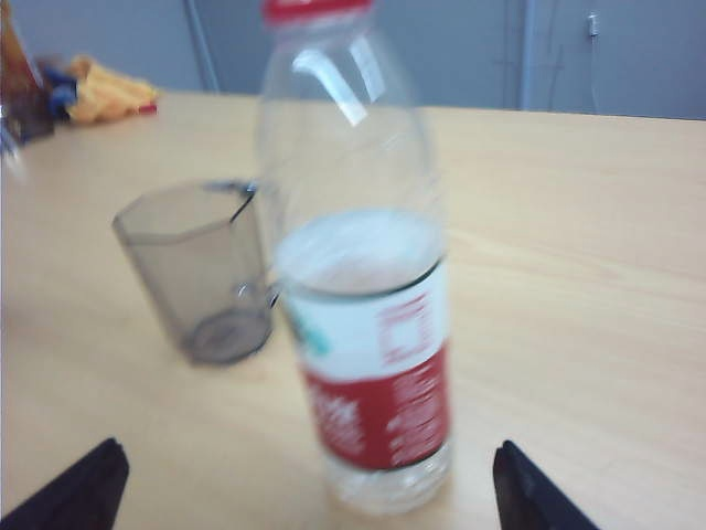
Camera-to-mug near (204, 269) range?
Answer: 283 mm.
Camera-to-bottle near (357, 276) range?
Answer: 163 mm.
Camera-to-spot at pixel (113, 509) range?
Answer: 90 mm.
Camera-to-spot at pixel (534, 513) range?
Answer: 79 mm.
